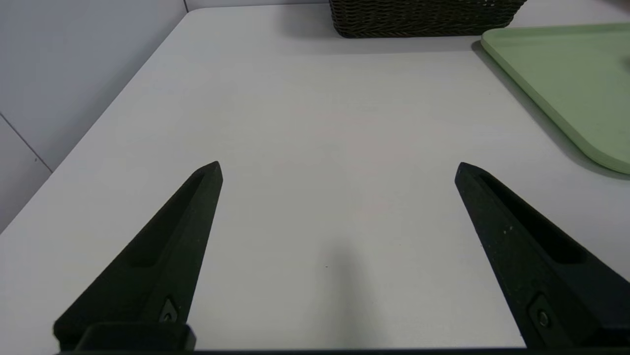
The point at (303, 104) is 0.0 centimeters above the table.
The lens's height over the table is 17.6 centimeters.
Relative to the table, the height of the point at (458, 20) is 2.1 centimeters.
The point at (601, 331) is 10.9 centimeters above the table.
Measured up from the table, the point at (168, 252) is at 11.0 centimeters.
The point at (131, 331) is 11.8 centimeters above the table.
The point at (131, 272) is 11.2 centimeters above the table.
